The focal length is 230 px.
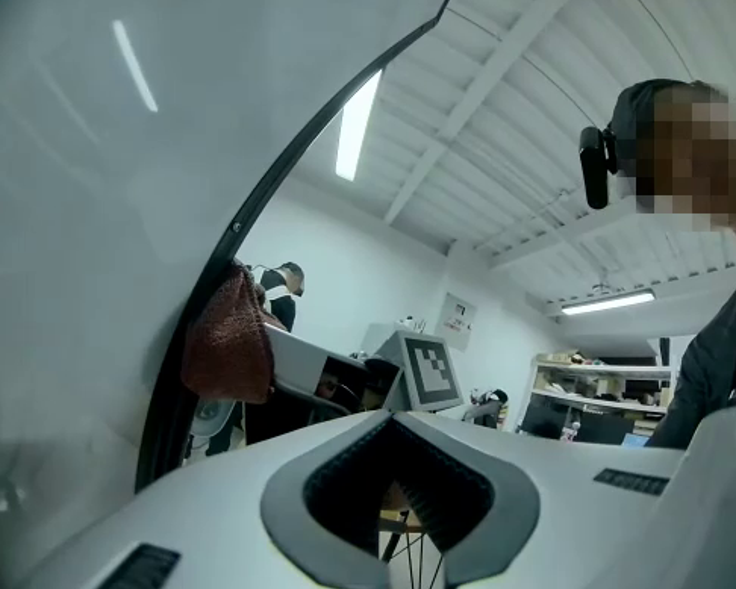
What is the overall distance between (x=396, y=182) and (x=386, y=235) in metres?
0.646

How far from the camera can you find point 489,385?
8.248ft

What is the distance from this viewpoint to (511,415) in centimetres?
253.5

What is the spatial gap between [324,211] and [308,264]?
66.5cm

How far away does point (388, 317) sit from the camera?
2.504 meters

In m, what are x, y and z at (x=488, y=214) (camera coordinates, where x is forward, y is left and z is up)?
(2.091, -1.231, 0.843)

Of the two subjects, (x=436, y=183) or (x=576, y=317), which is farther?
(x=576, y=317)

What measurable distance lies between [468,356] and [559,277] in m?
1.661

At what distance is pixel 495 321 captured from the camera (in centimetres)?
268.7

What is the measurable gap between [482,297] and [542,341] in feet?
5.002

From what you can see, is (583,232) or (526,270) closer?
(583,232)

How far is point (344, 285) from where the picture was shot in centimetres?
246.4

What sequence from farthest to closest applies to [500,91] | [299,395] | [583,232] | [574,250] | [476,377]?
[476,377]
[574,250]
[583,232]
[500,91]
[299,395]

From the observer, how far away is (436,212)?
2.444 m

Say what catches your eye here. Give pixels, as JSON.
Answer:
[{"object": "cloth", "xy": [226, 341]}, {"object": "whiteboard", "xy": [65, 215]}]

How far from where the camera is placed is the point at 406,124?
1502mm

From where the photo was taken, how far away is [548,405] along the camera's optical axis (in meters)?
2.506

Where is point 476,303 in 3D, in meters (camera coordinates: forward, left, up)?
(2.628, -1.336, -0.114)
